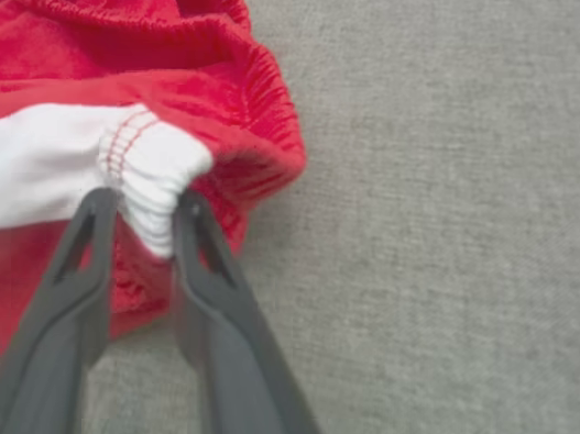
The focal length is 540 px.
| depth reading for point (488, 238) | 14.6 centimeters |
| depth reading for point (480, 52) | 19.1 centimeters |
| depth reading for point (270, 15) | 21.4 centimeters |
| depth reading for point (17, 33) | 17.3 centimeters |
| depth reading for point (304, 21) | 21.0 centimeters |
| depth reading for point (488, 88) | 17.9 centimeters |
